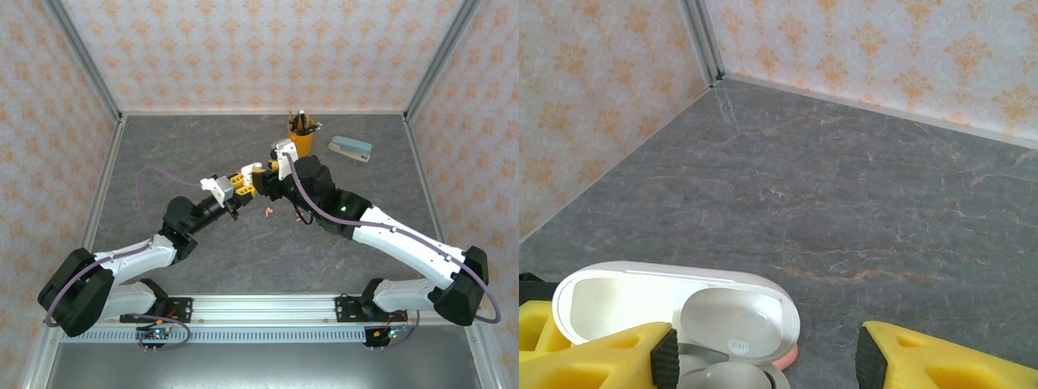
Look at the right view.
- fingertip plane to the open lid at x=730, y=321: 0.4 in
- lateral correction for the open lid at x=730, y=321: left by 0.4 in
